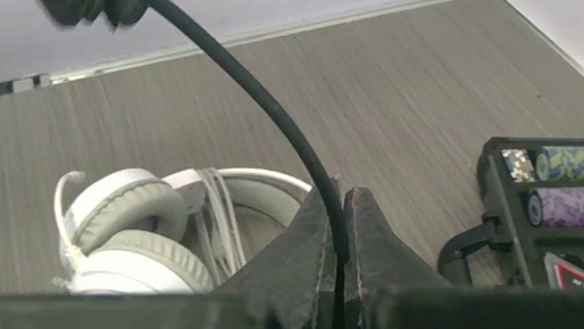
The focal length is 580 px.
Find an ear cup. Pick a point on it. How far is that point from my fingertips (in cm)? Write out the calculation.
Where the fingertips would meet: pixel (341, 199), depth ≈ 14.9 cm
Ear cup: pixel (139, 242), depth ≈ 40.4 cm
Forward = object depth - fingertip depth = 40.4 - 14.9 = 25.5 cm
Right of the fingertips ≈ -14.8 cm
Down from the fingertips ≈ 6.2 cm
Total distance = √(forward² + right² + down²) = √(25.5² + (-14.8)² + 6.2²) = 30.1 cm
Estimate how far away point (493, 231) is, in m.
0.506
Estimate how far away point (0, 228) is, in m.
0.515
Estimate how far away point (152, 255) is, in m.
0.400
